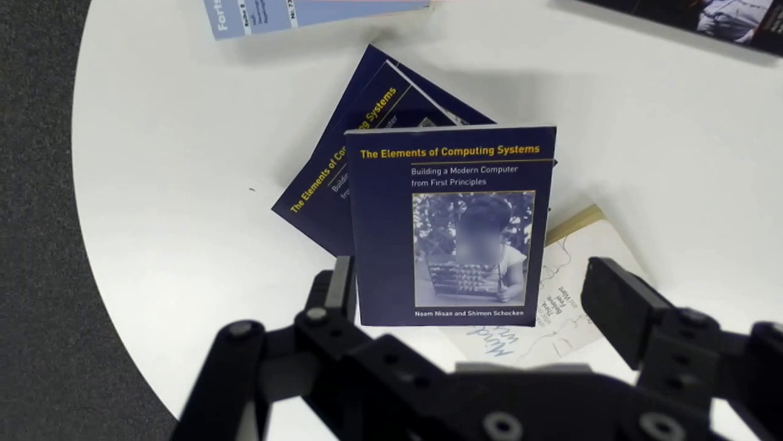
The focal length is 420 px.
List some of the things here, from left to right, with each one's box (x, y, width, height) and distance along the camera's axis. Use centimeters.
dark blue book: [272, 46, 219, 209], 45.5 cm
dark blue book: [346, 126, 210, 200], 43.4 cm
cream book: [441, 206, 206, 162], 51.5 cm

